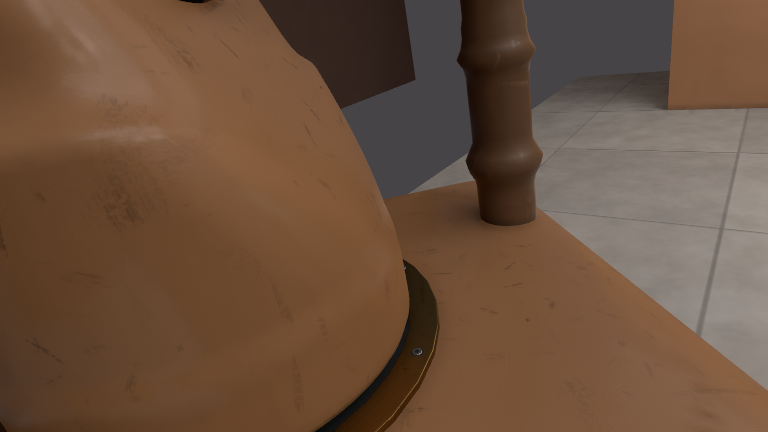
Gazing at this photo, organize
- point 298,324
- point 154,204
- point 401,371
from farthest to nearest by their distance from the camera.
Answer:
point 401,371 > point 298,324 > point 154,204

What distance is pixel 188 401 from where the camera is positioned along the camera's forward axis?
5.78 inches

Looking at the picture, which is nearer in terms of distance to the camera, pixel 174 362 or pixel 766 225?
pixel 174 362

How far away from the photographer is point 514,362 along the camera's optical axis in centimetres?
19.9

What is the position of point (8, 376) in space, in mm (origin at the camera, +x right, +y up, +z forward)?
(-115, -49, 147)

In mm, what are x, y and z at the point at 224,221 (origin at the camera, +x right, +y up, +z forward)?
(-46, -2, 137)

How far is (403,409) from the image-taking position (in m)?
0.184

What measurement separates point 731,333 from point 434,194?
45.38 inches

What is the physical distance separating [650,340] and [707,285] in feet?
4.597

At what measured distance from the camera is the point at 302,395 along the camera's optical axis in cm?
16.4

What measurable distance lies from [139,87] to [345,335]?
0.339 feet

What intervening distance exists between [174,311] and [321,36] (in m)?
4.942

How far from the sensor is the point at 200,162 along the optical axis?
0.432 ft

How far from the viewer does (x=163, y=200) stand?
12.7 cm

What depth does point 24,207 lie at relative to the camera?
119mm

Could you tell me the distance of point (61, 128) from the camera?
11.7 centimetres

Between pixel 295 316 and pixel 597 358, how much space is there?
12.4cm

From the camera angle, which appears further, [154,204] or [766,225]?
[766,225]

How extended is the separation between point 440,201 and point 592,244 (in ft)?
4.757

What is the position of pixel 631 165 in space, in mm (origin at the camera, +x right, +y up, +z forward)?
(1161, 237, 2241)

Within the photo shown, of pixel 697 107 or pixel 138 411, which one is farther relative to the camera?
pixel 697 107

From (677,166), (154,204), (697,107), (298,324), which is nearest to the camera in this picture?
(154,204)

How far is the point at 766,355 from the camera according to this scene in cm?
108.1
